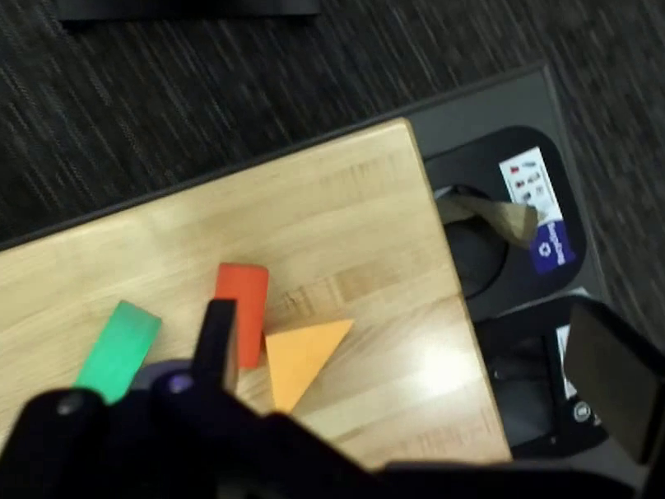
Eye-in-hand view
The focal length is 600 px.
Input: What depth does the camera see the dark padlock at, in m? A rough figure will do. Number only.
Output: Not found
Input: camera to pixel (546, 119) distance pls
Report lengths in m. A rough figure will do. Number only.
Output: 1.65
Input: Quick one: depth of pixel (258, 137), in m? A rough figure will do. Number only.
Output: 1.49
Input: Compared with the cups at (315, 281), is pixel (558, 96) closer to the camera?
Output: No cups in view
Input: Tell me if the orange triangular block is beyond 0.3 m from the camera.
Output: Yes
